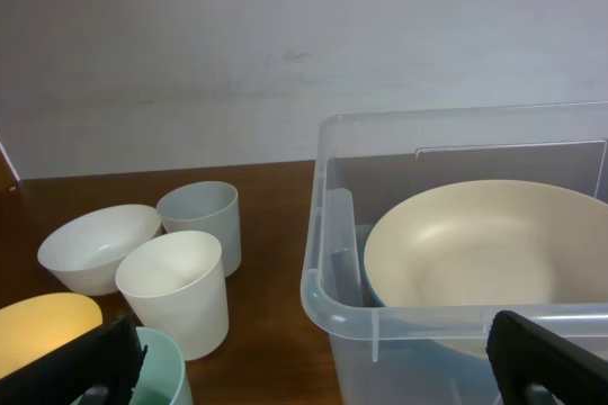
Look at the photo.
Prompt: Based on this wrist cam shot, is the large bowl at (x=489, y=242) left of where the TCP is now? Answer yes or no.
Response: No.

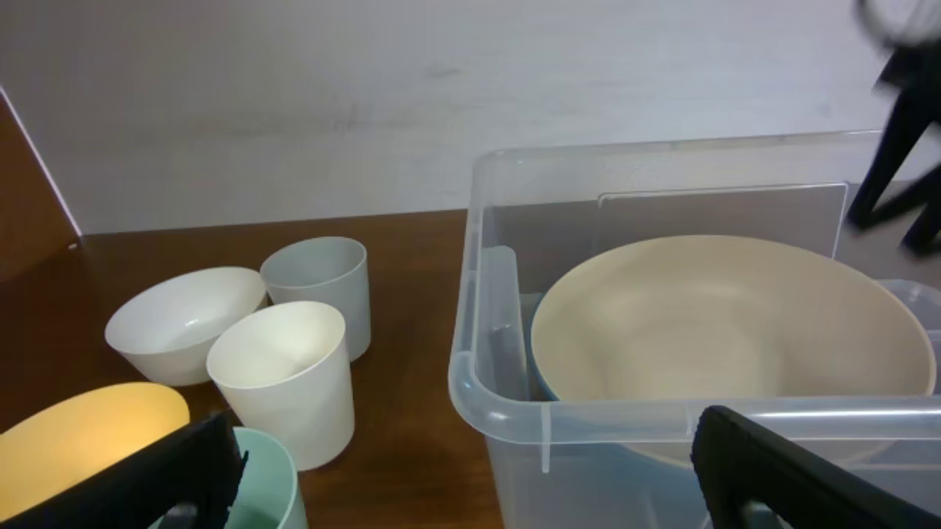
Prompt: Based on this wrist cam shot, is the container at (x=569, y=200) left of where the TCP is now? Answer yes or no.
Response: No.

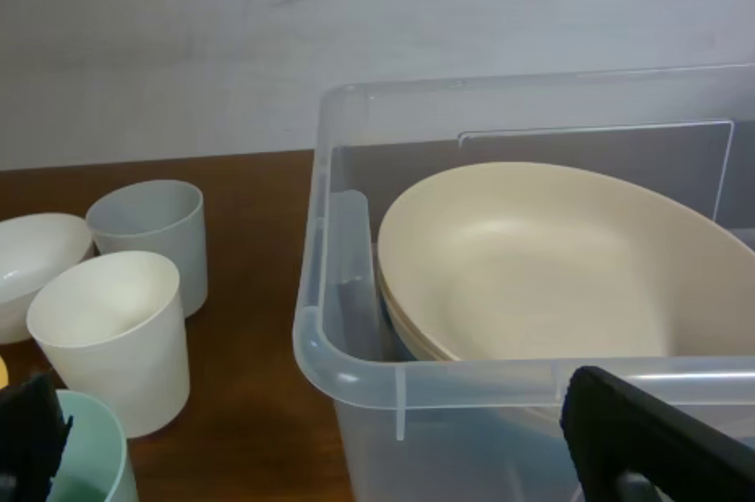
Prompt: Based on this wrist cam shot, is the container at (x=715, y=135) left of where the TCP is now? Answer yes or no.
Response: No.

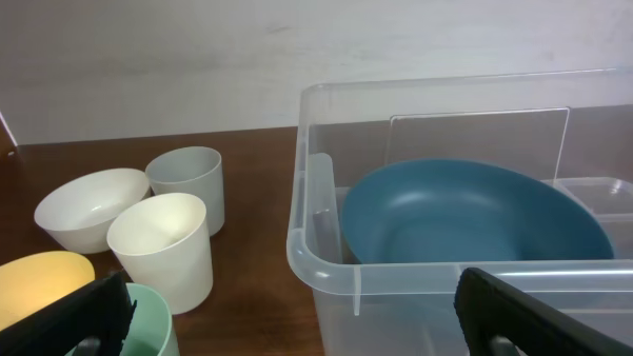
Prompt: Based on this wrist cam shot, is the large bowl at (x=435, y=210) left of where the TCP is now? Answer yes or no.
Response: No.

